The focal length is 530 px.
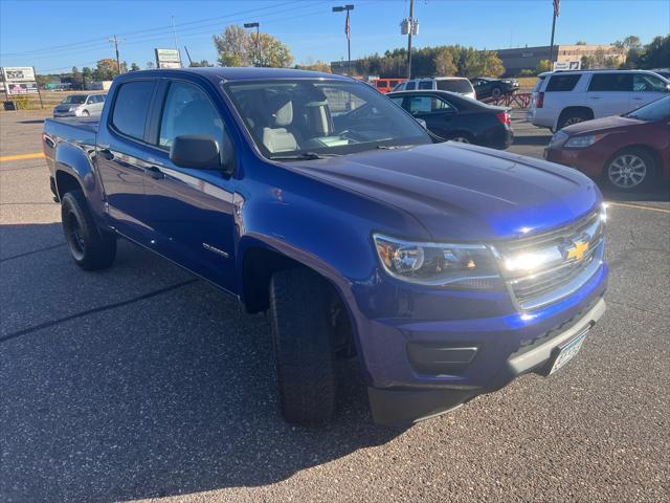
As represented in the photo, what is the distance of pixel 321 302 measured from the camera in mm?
2488

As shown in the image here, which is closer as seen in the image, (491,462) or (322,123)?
(491,462)

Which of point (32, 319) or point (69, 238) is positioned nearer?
point (32, 319)

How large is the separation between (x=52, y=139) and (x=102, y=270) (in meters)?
1.44

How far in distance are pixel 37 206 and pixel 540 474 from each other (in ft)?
26.4

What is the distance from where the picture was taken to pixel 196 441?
8.86 feet

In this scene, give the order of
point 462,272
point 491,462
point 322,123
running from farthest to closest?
point 322,123 > point 491,462 > point 462,272

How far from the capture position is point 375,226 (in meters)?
2.20

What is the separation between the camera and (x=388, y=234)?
2.16m

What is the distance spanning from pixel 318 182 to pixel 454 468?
4.90 feet

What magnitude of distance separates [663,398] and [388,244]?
200 centimetres

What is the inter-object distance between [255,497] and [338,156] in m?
1.82

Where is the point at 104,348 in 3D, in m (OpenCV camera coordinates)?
(-1.58, 0.66, 3.64)

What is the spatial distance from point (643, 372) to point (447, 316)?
1.87m

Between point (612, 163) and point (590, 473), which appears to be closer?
point (590, 473)

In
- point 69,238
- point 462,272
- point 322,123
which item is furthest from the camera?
point 69,238

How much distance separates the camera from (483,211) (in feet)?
7.36

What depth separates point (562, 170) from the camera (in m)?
3.03

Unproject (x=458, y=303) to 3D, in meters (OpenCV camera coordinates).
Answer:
(0.49, 0.21, 2.12)

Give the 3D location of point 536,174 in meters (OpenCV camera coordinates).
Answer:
(1.07, -0.41, 2.83)

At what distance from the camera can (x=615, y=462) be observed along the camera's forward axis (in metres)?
2.51

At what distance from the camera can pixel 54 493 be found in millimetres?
2383

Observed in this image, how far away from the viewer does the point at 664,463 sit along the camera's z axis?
2492 millimetres
